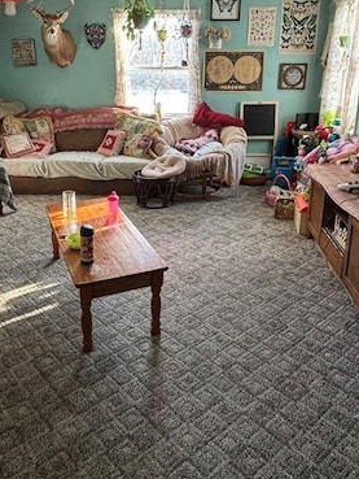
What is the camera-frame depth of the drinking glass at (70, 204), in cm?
277.1
